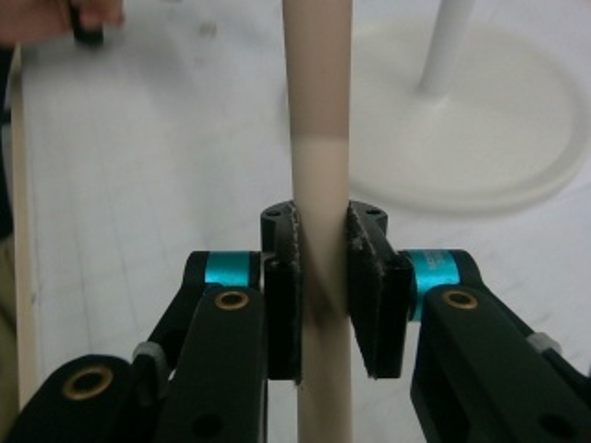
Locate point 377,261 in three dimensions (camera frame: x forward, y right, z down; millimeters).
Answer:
(79, 16, 8)

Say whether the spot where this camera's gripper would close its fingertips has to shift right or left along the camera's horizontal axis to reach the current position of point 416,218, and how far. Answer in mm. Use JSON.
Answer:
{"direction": "right", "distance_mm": 66}

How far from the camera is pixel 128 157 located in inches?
10.73

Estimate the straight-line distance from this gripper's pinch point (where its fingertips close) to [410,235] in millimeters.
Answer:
132

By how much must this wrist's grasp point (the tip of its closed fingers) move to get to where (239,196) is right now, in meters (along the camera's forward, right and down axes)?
(0.137, -0.039, -0.024)

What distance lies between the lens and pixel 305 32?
0.084 meters

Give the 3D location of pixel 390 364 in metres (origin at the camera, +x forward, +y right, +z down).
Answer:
(0.082, 0.019, 0.029)

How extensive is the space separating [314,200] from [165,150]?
209 mm

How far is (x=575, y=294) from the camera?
0.679 ft

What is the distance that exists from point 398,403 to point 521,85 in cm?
23.7

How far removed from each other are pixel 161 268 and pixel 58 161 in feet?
0.412

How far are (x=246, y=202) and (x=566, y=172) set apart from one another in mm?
187

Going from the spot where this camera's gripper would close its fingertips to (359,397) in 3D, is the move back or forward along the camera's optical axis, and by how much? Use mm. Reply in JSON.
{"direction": "forward", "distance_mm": 66}

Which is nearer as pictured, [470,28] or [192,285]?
[192,285]

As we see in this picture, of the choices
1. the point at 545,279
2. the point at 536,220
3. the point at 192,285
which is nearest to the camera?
the point at 192,285

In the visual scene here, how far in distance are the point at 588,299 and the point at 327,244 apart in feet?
0.585

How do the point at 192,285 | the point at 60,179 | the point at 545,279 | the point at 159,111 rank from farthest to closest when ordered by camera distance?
the point at 159,111 → the point at 60,179 → the point at 545,279 → the point at 192,285

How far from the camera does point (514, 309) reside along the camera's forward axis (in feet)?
0.665

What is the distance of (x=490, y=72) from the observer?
299mm

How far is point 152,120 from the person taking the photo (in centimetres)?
29.5

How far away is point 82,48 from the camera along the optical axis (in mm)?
360

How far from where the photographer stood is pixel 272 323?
0.078 meters

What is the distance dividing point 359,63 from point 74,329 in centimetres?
26.6

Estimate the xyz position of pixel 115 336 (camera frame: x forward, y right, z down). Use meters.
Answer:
(0.196, -0.091, 0.058)

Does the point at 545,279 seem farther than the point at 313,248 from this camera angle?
Yes

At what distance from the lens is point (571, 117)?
0.266m

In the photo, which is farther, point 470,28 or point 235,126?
point 470,28
